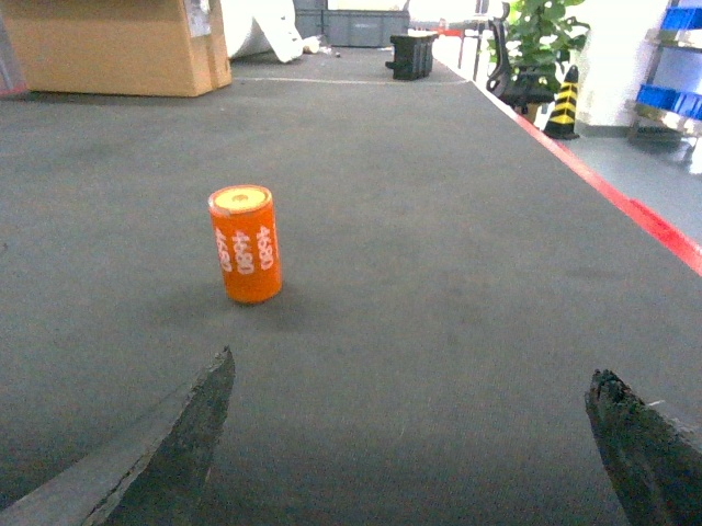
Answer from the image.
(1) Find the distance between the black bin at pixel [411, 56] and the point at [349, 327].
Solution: Around 137.3 cm, point to point.
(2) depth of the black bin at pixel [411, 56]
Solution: Around 145.5 cm.
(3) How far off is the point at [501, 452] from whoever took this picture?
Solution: I'd estimate 24.9 cm.
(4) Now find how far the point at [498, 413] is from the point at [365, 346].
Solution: Close to 9.6 cm.
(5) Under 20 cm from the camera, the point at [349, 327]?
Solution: no
